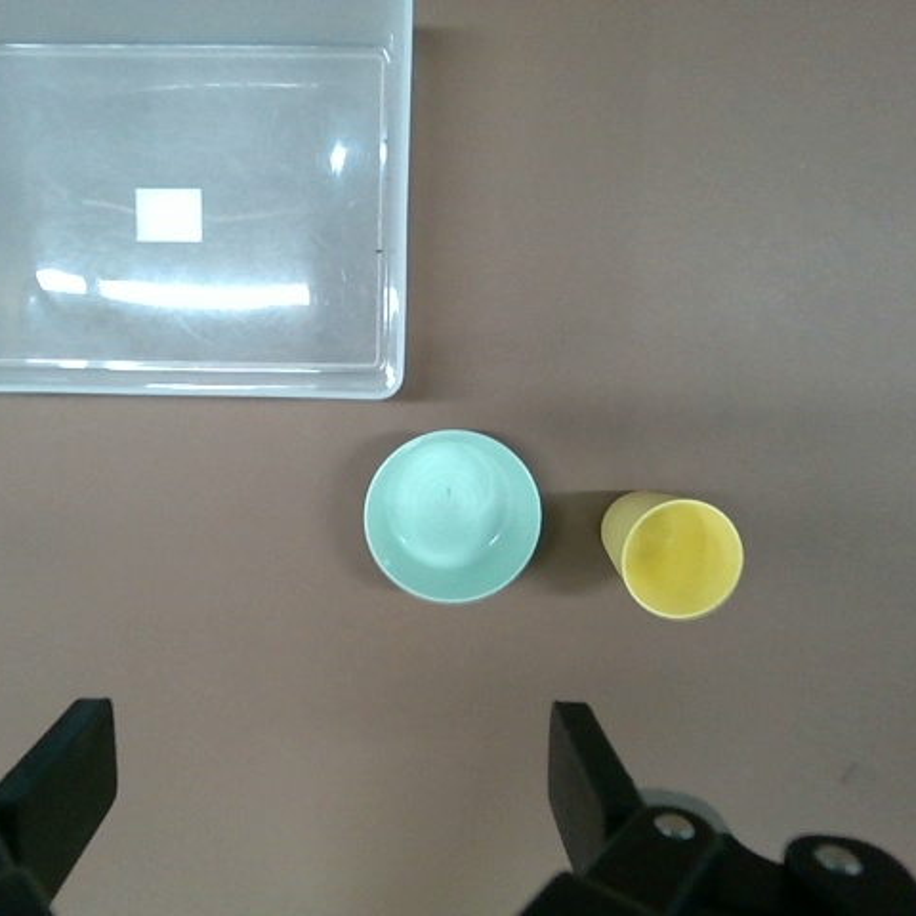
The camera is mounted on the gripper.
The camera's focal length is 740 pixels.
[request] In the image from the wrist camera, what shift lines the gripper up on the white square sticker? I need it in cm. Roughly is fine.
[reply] Move 14 centimeters left and 21 centimeters up.
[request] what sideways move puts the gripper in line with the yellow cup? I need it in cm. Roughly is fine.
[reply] 22 centimeters right, roughly.
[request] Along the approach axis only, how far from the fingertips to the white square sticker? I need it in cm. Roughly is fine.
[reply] I'd say 37 centimeters.
